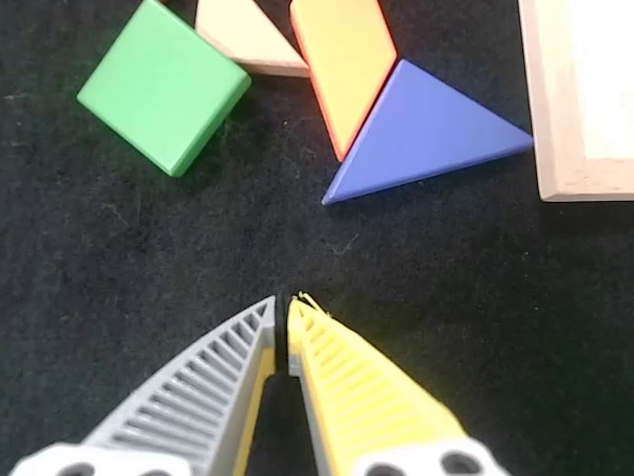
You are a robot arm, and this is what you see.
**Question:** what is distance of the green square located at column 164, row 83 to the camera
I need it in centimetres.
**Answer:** Depth: 12.7 centimetres.

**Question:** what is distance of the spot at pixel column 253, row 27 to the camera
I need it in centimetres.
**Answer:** Depth: 13.6 centimetres.

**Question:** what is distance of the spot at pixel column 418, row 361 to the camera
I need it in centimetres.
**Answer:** Depth: 13.6 centimetres.

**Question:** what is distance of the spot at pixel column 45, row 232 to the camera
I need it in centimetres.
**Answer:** Depth: 13.3 centimetres.

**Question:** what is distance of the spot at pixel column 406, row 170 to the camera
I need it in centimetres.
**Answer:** Depth: 13.4 centimetres.

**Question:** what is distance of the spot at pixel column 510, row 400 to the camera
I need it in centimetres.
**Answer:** Depth: 13.7 centimetres.

